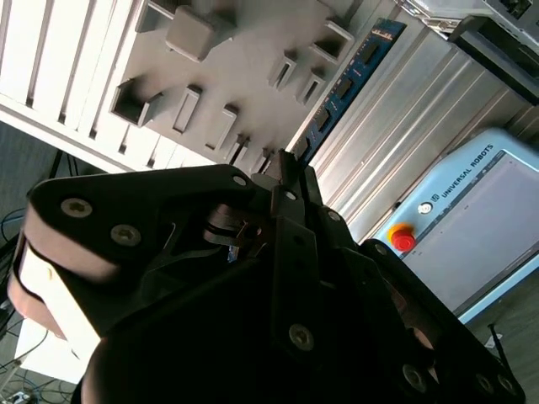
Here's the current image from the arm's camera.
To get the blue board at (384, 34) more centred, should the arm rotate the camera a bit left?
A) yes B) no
B
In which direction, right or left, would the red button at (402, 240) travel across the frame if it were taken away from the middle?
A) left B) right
B
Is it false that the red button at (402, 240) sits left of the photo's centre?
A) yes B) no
A
